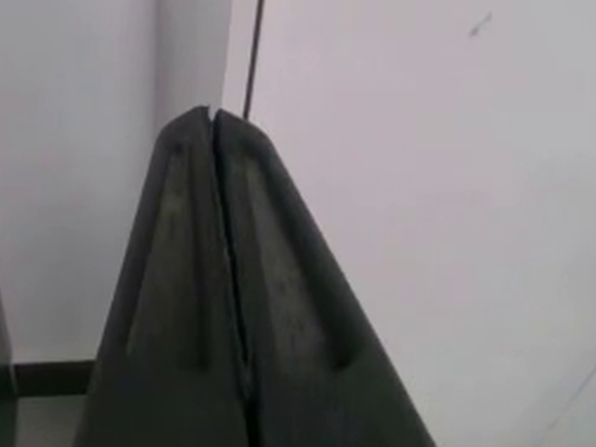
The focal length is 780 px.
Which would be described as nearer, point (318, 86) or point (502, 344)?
point (318, 86)

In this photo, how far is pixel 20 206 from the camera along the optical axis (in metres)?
0.566

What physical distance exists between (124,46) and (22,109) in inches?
3.40

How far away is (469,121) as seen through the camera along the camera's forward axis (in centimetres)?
28.4

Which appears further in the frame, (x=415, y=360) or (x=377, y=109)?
(x=415, y=360)

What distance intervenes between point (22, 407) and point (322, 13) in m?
0.668

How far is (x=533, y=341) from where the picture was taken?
1.366 ft

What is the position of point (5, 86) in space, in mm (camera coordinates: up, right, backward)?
(90, -191, -478)

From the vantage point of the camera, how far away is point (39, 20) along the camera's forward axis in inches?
17.62

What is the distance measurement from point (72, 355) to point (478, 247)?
50.8cm

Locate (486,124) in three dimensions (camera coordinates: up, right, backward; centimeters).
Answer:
(3.5, 6.4, -28.7)

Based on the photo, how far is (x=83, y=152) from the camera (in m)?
0.537

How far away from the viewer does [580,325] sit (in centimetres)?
41.2

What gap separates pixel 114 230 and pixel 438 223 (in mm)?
349

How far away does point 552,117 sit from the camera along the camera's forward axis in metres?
0.291

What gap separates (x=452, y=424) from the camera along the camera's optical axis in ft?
1.573

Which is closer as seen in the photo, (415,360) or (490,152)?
(490,152)

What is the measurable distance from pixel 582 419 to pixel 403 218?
0.817 ft

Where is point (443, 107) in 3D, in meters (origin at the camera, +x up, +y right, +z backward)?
(0.040, 0.048, -0.276)

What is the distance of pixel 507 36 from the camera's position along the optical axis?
25.8cm

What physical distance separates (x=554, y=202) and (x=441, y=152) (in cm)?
6.4
